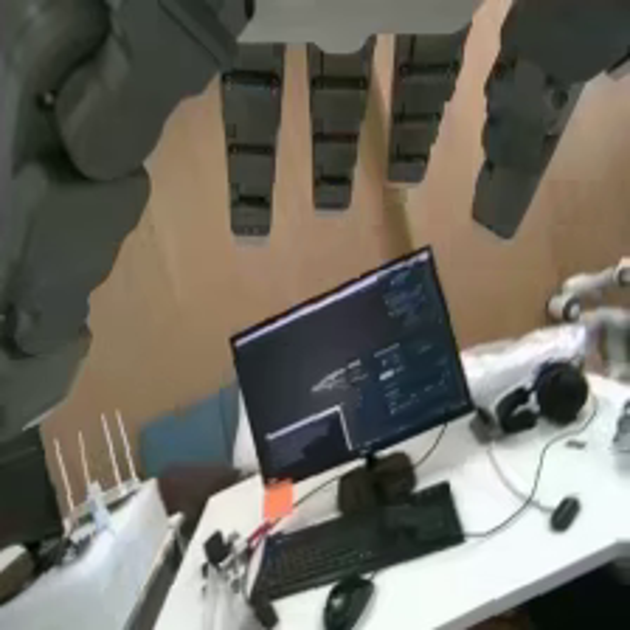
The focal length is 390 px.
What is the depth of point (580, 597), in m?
0.861
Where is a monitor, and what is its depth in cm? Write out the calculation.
Pixel: (367, 367)
Endpoints: (247, 417), (451, 328)
Size in the image = √((451 − 247)² + (417 − 328)²) = 223 px
Physical size ≈ 54.0 cm
Distance from the camera = focal length × physical size ÷ size in the image = 390 × 54.0 ÷ 223 = 94.4 cm
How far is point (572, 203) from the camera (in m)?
2.681
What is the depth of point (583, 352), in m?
1.042
